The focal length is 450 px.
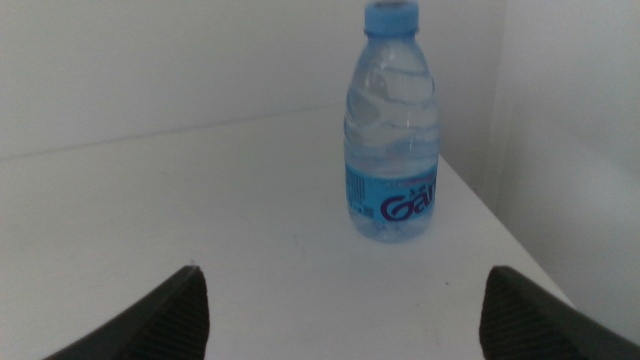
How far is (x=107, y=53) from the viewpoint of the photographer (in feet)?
1.501

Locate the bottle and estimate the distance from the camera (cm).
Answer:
[393,126], 27.7 cm

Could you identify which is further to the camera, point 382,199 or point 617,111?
point 617,111

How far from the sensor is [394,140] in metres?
0.281

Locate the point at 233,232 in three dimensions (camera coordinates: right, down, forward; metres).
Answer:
(-0.064, 0.040, 0.360)

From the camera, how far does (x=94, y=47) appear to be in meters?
0.452

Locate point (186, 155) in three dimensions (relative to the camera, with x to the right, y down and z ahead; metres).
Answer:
(-0.134, -0.028, 0.477)

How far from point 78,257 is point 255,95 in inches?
10.03

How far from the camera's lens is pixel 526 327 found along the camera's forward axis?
0.312 ft

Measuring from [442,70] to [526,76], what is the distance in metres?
0.093

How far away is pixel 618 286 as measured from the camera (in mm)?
400

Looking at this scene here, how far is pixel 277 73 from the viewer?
505 millimetres

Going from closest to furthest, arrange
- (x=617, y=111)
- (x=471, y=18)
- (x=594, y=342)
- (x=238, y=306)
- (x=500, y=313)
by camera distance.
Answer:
(x=594, y=342)
(x=500, y=313)
(x=238, y=306)
(x=617, y=111)
(x=471, y=18)

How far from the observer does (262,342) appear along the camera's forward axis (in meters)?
0.269

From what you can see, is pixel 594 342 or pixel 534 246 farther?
pixel 534 246

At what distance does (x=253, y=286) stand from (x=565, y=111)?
33.9cm

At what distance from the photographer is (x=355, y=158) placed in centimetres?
29.5

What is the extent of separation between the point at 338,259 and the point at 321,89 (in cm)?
26.1
